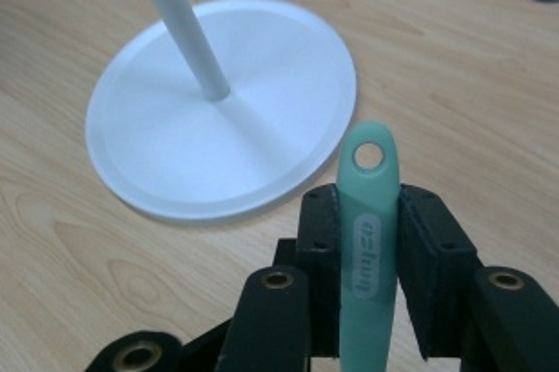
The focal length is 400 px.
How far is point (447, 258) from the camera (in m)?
0.074
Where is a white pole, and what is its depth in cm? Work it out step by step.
Position in the image: (171, 15)
Endpoints: (175, 39), (200, 25)
Apparent span = sqrt((200 - 175)^2 + (39 - 25)^2) = 29 px
Physical span ≈ 1.8 cm
Depth = focal length * physical span / apparent span = 400 * 1.8 / 29 = 24.8 cm
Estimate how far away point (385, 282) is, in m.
0.112
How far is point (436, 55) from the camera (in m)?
0.312
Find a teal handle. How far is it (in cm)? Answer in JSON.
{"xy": [367, 186], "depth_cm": 9.8}
